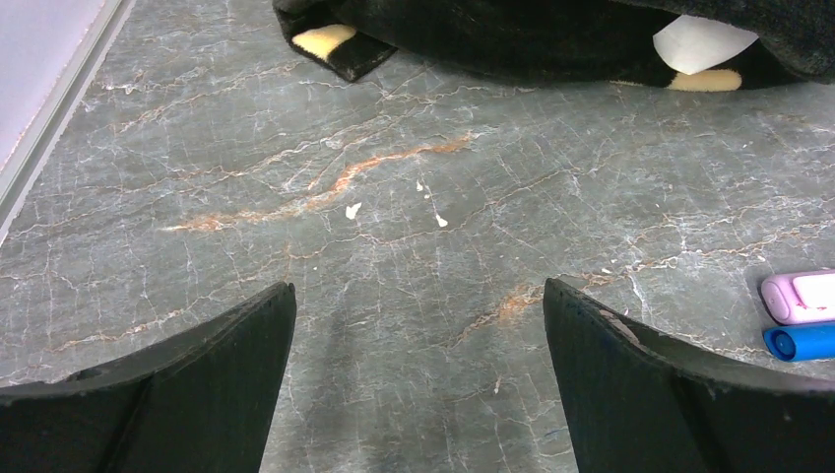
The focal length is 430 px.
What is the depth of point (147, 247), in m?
0.22
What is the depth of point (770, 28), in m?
0.17
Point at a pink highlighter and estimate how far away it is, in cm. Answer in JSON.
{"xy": [799, 293], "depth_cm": 18.5}
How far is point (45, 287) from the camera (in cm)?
21.0
